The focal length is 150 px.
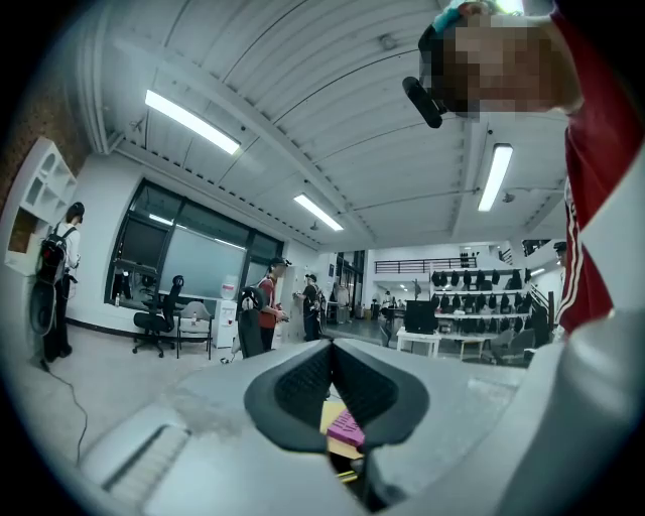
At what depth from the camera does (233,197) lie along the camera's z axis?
8.741ft

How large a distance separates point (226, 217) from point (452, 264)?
669.3cm

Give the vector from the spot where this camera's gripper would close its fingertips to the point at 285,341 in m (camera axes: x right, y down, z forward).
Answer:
(-0.954, 1.765, 3.087)

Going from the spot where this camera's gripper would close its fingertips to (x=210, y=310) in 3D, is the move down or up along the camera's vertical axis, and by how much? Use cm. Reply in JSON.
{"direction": "down", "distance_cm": 99.5}

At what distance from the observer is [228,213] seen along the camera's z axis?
282.9 cm

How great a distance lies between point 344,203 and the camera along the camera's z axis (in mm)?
2521

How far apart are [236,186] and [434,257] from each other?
5776 millimetres

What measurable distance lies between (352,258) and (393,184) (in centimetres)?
294.5

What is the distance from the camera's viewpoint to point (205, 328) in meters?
1.799

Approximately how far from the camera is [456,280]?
221.2 cm

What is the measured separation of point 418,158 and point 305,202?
63.90 inches

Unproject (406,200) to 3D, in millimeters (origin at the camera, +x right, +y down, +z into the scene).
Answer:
(1307, -1020, 2236)

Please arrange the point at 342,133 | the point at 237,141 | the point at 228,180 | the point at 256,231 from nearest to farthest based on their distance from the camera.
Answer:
1. the point at 237,141
2. the point at 342,133
3. the point at 228,180
4. the point at 256,231

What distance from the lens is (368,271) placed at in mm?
4826

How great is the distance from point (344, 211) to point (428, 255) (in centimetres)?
366.7

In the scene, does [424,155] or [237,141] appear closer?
[237,141]

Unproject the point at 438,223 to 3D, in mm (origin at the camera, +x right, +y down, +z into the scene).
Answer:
(2328, -809, 2708)

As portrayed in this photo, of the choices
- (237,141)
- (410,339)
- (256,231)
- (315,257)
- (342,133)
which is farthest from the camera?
(315,257)

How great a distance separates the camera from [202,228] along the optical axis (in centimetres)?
252.5

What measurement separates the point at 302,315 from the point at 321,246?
2132 mm

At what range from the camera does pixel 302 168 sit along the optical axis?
173.5cm

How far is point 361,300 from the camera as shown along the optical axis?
477.4 cm

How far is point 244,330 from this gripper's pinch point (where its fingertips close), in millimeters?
778

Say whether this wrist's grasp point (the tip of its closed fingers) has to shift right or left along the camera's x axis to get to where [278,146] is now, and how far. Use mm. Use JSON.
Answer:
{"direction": "left", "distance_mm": 545}

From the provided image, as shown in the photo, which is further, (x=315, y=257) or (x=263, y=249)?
(x=315, y=257)

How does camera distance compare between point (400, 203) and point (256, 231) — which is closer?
point (400, 203)

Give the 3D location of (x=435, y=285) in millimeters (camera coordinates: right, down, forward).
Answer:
(1973, 432, 2407)
